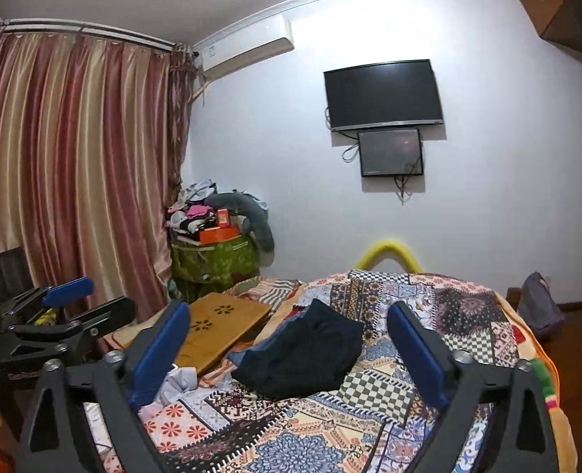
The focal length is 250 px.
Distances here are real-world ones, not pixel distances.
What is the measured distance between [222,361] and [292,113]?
1.623m

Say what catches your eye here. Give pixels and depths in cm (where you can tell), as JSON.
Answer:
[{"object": "green bag", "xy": [212, 261], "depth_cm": 166.6}, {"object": "striped curtain", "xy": [69, 169]}]

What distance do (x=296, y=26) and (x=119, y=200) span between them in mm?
1866

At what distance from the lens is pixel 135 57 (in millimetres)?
1423

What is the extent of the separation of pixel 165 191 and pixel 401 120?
1.827m

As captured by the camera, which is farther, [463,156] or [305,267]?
[305,267]

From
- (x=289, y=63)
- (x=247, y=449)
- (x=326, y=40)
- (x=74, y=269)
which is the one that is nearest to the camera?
(x=247, y=449)

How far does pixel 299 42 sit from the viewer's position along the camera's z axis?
1.508 metres

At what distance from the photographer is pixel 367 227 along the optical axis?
1633mm

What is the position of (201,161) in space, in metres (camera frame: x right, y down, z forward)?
(-0.810, -0.685, 2.136)

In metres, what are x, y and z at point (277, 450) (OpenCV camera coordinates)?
(-0.017, 0.298, 0.259)

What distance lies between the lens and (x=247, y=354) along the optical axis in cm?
59.9

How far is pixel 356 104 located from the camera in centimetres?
140.6

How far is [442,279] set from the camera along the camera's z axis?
33.09 inches

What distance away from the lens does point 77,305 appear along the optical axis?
108.5 cm

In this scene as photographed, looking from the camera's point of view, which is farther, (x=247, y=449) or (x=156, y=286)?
(x=156, y=286)

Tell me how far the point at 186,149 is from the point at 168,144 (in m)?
0.251

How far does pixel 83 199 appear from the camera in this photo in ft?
3.911
